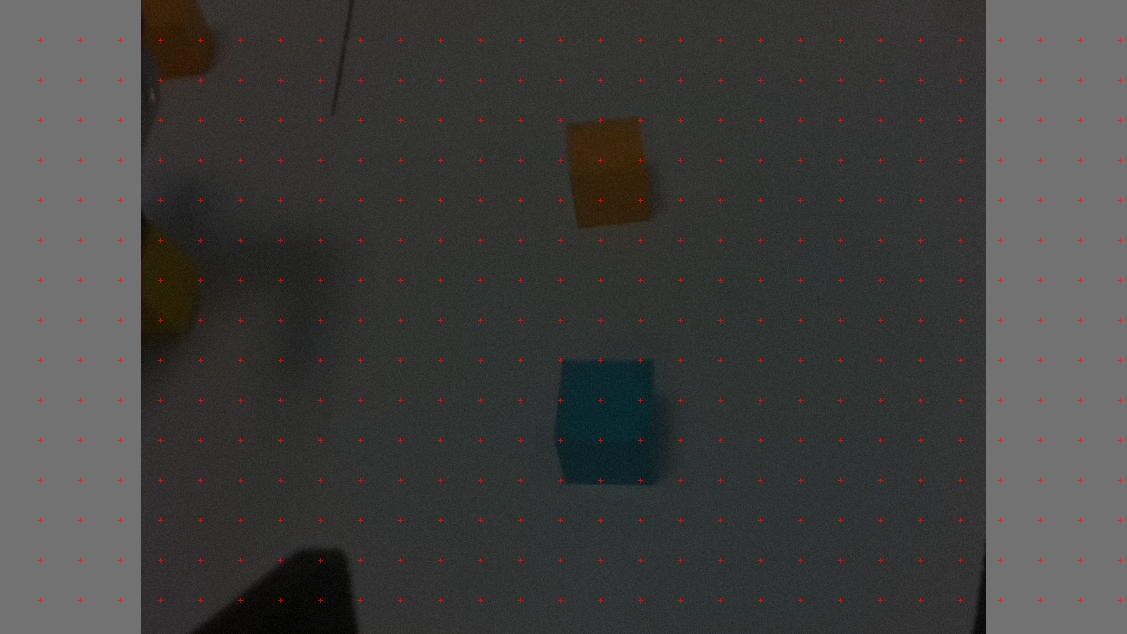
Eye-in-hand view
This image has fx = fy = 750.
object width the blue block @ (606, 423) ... 48 mm.
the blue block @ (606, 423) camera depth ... 358 mm.
